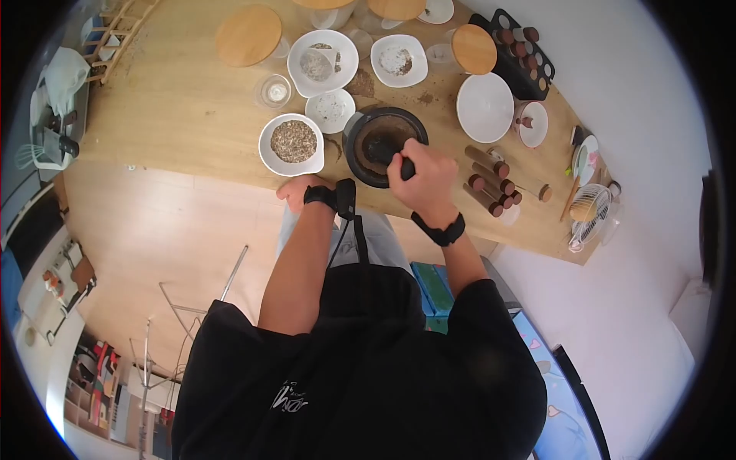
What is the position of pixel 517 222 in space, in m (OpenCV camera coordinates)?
(0.537, -0.026, 0.665)

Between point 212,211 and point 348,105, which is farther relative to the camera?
point 212,211

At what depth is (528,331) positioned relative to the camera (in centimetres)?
127.1

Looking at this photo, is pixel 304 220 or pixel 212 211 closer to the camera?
pixel 304 220

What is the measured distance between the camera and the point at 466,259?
14.49 inches

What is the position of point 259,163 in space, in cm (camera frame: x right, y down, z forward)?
(-19.1, -12.9, 41.7)

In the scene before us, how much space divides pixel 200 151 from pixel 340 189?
11.91 inches

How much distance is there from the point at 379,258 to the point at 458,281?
21.3 centimetres

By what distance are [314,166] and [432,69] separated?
0.986ft

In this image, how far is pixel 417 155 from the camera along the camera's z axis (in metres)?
0.292

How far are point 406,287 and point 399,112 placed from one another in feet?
1.186

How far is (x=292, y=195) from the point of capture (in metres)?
0.452

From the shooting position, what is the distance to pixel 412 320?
0.453 metres

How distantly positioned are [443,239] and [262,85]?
0.407 metres

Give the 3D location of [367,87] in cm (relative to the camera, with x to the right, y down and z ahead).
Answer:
(1.7, -25.9, 37.3)

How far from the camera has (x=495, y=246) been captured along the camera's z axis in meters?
1.882

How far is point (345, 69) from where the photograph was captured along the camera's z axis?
336 mm

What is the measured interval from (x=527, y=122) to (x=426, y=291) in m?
1.308

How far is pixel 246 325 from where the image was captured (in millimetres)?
194

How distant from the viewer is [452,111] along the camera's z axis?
418 millimetres
